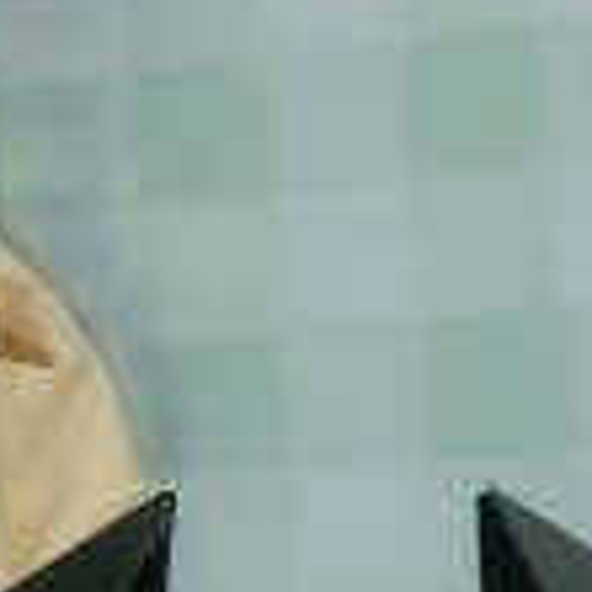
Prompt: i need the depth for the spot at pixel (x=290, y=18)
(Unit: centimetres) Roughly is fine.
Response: 36 centimetres from the camera.

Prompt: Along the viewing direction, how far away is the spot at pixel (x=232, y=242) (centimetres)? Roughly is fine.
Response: Its depth is about 36 centimetres.

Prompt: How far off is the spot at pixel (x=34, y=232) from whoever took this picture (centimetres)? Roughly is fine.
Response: About 37 centimetres from the camera.

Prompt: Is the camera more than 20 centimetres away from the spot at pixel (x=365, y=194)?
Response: yes

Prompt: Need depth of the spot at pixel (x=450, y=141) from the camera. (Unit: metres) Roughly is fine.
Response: Approximately 0.35 metres.

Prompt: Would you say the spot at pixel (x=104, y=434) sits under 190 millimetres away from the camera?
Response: no

